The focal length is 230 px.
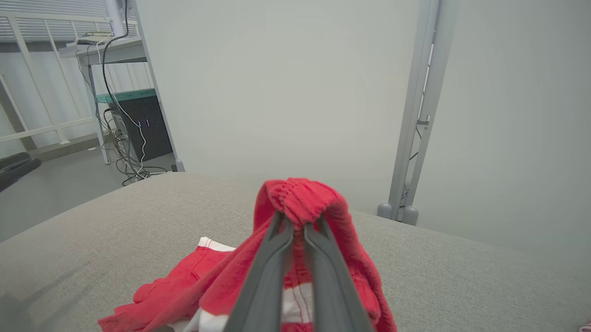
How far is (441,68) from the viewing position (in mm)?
521

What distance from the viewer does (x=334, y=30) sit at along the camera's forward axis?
58.8 centimetres

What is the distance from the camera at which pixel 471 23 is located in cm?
46.6

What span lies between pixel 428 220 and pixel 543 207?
24.9 cm

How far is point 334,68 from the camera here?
0.622m

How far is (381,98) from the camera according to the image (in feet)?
1.957

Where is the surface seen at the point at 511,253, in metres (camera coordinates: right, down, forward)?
(0.338, 0.110, 0.344)

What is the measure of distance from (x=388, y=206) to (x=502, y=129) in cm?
32.8

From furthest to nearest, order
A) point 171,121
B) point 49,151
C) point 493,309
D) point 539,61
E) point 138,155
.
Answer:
point 49,151
point 138,155
point 171,121
point 539,61
point 493,309

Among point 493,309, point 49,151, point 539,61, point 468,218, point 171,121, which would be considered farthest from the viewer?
point 49,151

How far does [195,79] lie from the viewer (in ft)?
2.831

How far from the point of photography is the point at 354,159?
688 mm

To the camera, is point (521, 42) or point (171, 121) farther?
point (171, 121)

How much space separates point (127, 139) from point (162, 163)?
0.903 ft

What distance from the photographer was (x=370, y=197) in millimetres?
706

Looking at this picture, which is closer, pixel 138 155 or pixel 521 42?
pixel 521 42

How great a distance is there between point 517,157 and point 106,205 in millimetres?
964

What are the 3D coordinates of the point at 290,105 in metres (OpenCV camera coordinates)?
(-0.016, -0.249, 0.723)

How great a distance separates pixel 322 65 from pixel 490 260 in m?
0.579

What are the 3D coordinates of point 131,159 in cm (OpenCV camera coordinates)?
(-117.7, -17.3, 162.3)

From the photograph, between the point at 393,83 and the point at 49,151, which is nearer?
the point at 393,83

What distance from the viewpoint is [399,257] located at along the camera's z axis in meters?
0.334

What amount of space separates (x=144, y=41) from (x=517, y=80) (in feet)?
4.052
